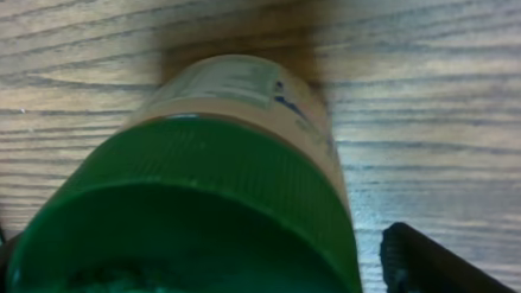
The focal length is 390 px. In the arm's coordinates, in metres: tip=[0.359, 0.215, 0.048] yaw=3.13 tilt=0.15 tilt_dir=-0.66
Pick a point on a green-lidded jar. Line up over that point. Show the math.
Green-lidded jar: pixel (194, 224)
Spot straight below the gripper: (251, 145)
Error right in the picture ~ -0.001 m
Error up in the picture ~ 0.027 m (measured in the arm's xy plane; from this camera angle, the point appears below the landing spot)
Picture right, in the arm's axes = (cos(yaw), sin(yaw)) = (cos(3.13), sin(3.13)) = (-1.000, 0.012)
Picture up, in the arm's axes = (-sin(yaw), cos(yaw)) = (-0.012, -1.000)
Move = error right * picture right + error up * picture up = -0.001 * (-1.000, 0.012) + 0.027 * (-0.012, -1.000) = (0.001, -0.027) m
Target = tip + move = (0.359, 0.215) + (0.001, -0.027) = (0.360, 0.188) m
Length of the move = sqrt(0.001**2 + (-0.027)**2) = 0.027 m
Lined up before moving (within 0.02 m)? 0.027 >= 0.02, so no
